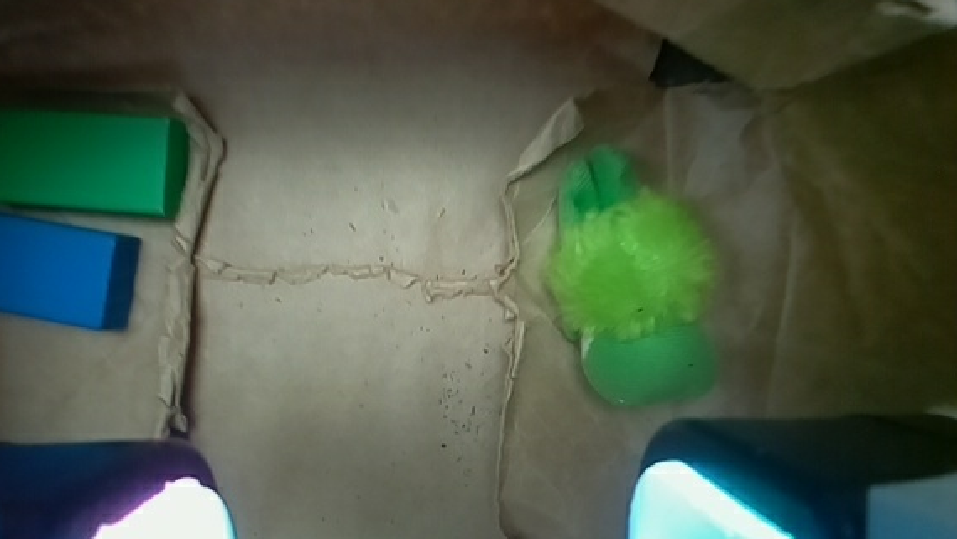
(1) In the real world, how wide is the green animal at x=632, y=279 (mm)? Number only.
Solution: 47
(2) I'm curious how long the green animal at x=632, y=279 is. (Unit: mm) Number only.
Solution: 75
